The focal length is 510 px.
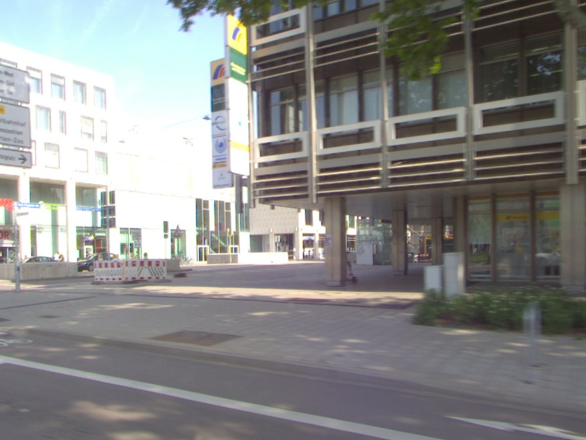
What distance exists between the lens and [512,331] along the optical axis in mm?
9101

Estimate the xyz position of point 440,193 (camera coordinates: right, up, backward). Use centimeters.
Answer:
(506, 85, -1773)

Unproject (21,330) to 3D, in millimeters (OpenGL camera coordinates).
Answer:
(-5705, -2219, -10320)

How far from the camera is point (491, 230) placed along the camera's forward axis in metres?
18.3

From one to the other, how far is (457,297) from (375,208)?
13558 millimetres

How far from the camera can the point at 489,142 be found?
1446cm

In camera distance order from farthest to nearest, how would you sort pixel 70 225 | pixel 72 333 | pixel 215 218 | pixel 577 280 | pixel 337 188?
1. pixel 215 218
2. pixel 70 225
3. pixel 337 188
4. pixel 577 280
5. pixel 72 333

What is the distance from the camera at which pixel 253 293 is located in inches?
656

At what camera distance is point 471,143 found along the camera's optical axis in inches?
579

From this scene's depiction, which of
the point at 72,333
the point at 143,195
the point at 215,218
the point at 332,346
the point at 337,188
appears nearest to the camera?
the point at 332,346

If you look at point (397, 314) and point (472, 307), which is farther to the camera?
point (397, 314)

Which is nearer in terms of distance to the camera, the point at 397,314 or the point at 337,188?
the point at 397,314

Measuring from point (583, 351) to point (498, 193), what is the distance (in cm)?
1141

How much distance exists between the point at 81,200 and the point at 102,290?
42999 millimetres

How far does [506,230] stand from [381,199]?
4.49 m

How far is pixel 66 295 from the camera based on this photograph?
17440 millimetres

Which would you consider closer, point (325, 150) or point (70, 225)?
point (325, 150)

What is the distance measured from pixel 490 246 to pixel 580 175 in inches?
179

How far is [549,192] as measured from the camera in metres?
17.5

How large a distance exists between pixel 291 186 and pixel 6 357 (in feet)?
37.0

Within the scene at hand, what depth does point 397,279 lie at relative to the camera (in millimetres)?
21094

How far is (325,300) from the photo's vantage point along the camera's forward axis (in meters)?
14.3

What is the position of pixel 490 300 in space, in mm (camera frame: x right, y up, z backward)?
(3707, -1466, -9605)
